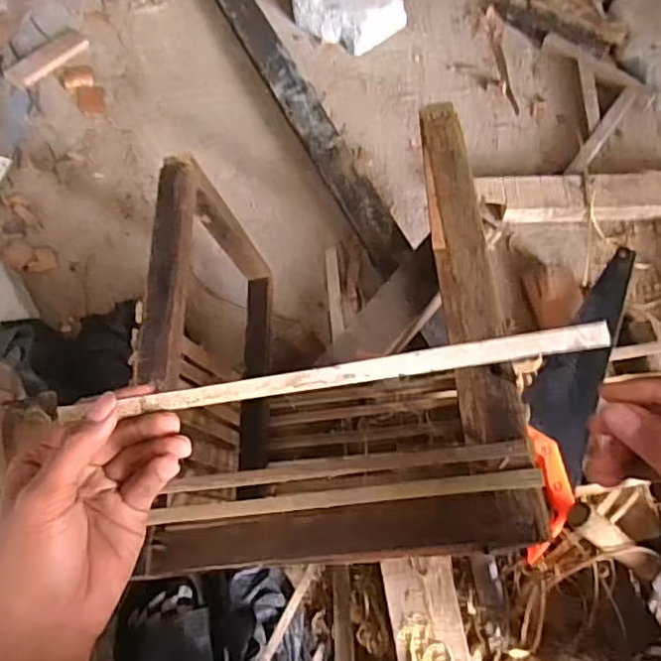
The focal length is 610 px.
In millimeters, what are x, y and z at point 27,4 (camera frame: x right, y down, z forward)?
(-510, -548, 1030)

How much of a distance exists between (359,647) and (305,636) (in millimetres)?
65

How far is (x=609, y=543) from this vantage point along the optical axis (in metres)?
0.661

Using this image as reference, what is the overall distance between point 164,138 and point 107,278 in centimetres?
24.9

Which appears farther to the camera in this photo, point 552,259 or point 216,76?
point 216,76

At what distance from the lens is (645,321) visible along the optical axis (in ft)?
2.711

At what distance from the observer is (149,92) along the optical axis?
3.346 feet

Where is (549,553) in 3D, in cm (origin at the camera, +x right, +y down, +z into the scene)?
(24.7, 25.1, 69.1)

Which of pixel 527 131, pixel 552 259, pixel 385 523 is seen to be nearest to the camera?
pixel 385 523

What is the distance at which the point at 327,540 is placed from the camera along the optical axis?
422 millimetres

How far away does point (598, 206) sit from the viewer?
890mm

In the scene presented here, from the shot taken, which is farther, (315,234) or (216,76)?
(216,76)

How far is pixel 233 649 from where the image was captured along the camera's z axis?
692 mm

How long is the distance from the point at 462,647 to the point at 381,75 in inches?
33.55

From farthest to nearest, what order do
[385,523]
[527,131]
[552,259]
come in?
[527,131] > [552,259] > [385,523]

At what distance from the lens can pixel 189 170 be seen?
0.573 m

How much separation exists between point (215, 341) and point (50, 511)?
0.594m

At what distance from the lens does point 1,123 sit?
984mm

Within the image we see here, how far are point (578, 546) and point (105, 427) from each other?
22.35 inches

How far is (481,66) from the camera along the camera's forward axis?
40.37 inches

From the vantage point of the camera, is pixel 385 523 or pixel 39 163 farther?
pixel 39 163

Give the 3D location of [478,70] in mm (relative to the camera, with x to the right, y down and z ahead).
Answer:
(247, -433, 1020)

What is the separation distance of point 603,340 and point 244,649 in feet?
1.860
